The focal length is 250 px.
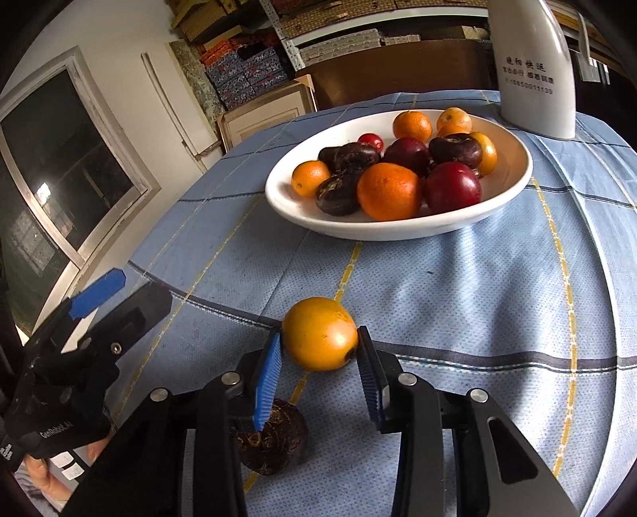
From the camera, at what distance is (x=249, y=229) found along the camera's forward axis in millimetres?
255

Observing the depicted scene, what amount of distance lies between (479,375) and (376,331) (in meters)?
0.062

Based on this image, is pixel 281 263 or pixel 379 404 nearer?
pixel 379 404

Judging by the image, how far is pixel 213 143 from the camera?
1.271 metres

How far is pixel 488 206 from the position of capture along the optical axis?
10.9 cm

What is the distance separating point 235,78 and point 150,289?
157.2 cm

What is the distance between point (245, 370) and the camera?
0.283ft

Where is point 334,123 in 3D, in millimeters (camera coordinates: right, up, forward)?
(27, 290, 421)

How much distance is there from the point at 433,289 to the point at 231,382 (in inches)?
4.60

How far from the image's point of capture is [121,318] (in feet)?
0.248

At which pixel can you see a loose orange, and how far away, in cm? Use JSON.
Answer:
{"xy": [319, 333], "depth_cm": 10.3}

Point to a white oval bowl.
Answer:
(303, 215)

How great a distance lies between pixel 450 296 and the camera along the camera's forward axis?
125mm

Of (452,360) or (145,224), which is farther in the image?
(145,224)

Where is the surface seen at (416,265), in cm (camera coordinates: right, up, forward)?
(6.2, 0.3, 14.9)

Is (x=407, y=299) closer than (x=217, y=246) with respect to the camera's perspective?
Yes

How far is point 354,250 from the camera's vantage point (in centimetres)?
17.7

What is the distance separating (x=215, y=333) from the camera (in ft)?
0.572

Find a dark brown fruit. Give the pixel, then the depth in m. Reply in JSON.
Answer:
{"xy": [275, 442], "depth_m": 0.089}

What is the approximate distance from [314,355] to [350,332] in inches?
0.78
